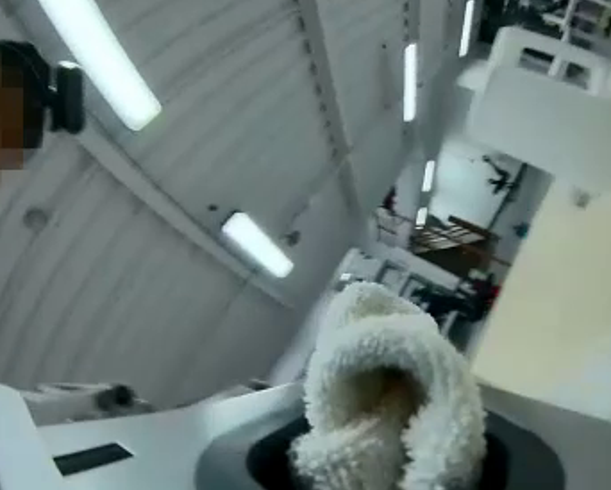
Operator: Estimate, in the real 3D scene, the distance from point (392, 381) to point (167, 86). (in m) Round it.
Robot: ~2.27 metres
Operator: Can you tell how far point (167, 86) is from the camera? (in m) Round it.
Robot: Somewhere near 1.75 metres.
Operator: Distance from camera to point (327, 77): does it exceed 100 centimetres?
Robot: Yep
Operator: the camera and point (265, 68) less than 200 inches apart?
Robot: Yep
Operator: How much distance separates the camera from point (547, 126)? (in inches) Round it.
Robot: Depth: 10 inches.
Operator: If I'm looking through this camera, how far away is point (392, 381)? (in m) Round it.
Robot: Point (392, 381) sits about 0.06 metres away.
